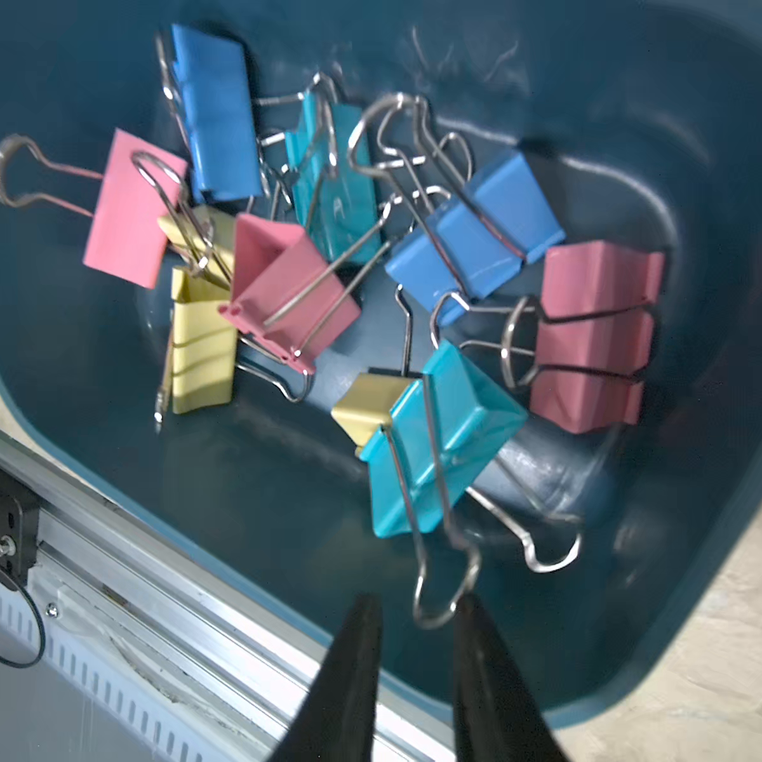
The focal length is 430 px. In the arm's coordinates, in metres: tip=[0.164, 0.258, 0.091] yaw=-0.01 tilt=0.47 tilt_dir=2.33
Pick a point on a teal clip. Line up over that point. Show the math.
Teal clip: at (446, 439)
Going straight down, the gripper lands at: (485, 490)
Gap right in the image ≈ -0.004 m
Gap up in the image ≈ 0.030 m
Image right, in the arm's axes = (cos(yaw), sin(yaw)) = (cos(-0.01), sin(-0.01)) = (1.000, -0.010)
Image up, in the arm's axes = (-sin(yaw), cos(yaw)) = (0.010, 1.000)
Move = gap right × image right + gap up × image up = -0.004 × (1.000, -0.010) + 0.030 × (0.010, 1.000) = (-0.004, 0.030) m
Target = tip + move = (0.164, 0.258) + (-0.004, 0.030) = (0.160, 0.288) m
Length of the move = √((-0.004)² + 0.030²) = 0.030 m
Lined up before the move (within 0.02 m)? 0.030 ≥ 0.02, so no
